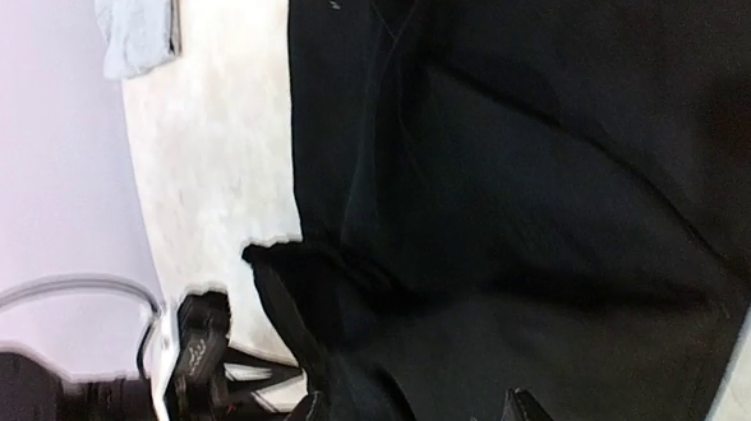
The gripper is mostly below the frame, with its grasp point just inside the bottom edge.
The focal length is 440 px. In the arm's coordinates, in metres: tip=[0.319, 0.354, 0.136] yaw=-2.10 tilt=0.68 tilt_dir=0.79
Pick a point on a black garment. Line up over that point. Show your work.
Black garment: at (538, 70)
Spot straight below the gripper: (568, 257)
Error right in the image ≈ -0.020 m
Error up in the image ≈ 0.075 m
Image right, in the arm's axes = (cos(yaw), sin(yaw)) = (cos(-2.10), sin(-2.10)) = (-0.505, -0.863)
Image up, in the arm's axes = (-sin(yaw), cos(yaw)) = (0.863, -0.505)
Move = error right * image right + error up * image up = -0.020 * (-0.505, -0.863) + 0.075 * (0.863, -0.505) = (0.075, -0.021) m
Target = tip + move = (0.319, 0.354) + (0.075, -0.021) = (0.394, 0.333) m
Length of the move = sqrt(0.075^2 + (-0.021)^2) = 0.078 m
Lined up before the move (within 0.02 m)? 0.078 >= 0.02, so no
